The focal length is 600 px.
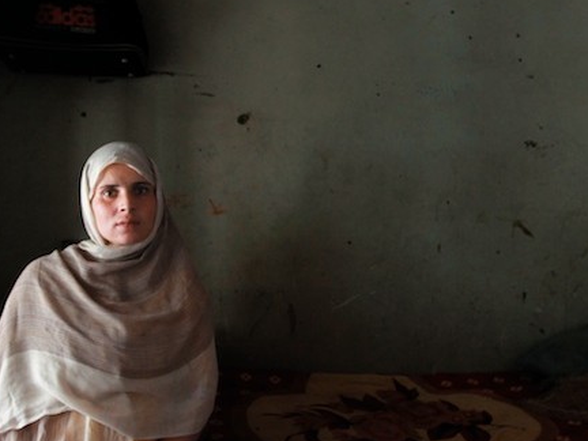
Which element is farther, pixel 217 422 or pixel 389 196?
pixel 389 196

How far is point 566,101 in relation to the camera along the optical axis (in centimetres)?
250

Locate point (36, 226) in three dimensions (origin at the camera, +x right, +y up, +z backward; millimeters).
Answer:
(-1006, -25, -2344)

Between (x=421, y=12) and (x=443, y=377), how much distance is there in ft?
4.83

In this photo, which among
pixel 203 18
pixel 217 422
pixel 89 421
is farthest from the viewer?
pixel 203 18

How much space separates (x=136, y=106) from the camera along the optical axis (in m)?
2.34

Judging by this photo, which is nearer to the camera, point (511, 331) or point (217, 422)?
point (217, 422)

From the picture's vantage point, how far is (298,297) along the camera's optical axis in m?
2.44

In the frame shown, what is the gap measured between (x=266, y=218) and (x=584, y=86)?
4.72 ft

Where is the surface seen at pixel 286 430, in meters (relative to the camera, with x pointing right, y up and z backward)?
(-0.02, -0.64, -1.81)

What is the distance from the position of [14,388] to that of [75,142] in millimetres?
1229

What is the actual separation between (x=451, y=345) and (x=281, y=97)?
1246mm

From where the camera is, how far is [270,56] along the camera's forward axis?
239cm

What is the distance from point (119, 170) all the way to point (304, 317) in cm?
119

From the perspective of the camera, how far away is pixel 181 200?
237 centimetres

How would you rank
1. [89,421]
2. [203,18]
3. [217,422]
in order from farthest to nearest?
[203,18] > [217,422] > [89,421]

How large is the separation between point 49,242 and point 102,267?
101cm

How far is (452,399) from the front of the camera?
6.95 ft

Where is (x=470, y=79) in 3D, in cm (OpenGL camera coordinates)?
(72, 58, -246)

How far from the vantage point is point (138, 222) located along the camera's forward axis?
1485 millimetres

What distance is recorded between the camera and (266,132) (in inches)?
94.5

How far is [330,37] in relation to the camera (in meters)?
2.41

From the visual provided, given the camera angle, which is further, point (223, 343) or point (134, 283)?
point (223, 343)
